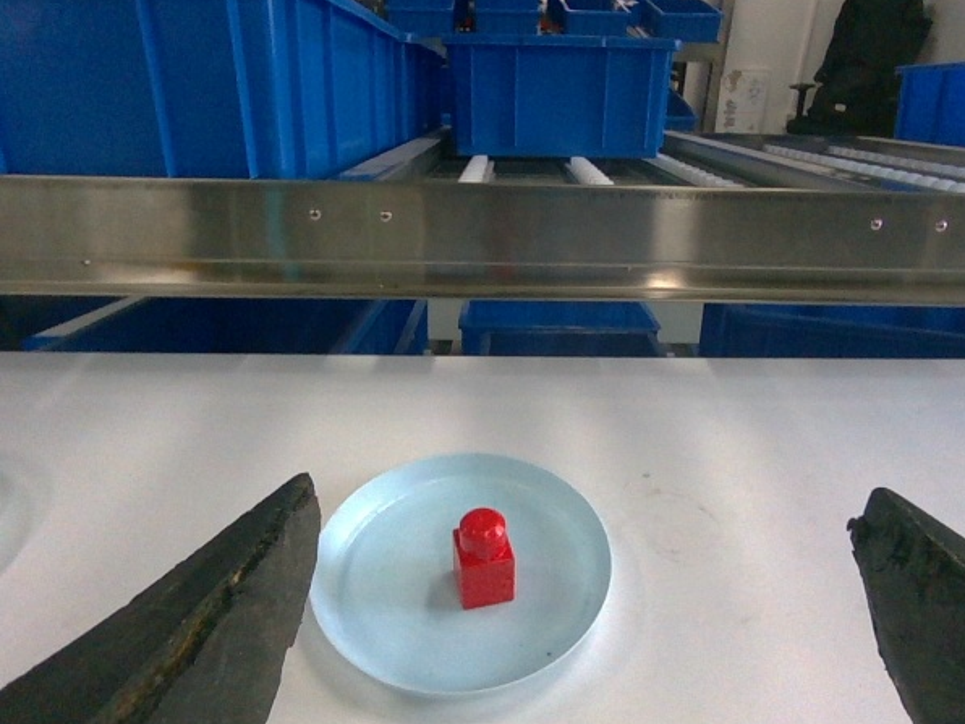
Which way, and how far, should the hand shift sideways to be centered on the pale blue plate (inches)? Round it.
Left by 4 inches
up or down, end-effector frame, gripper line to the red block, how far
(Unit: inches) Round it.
Down by 8 inches
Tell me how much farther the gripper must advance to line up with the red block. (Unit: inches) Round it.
7 inches
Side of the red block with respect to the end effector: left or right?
Left
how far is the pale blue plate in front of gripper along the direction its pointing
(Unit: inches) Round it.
7 inches
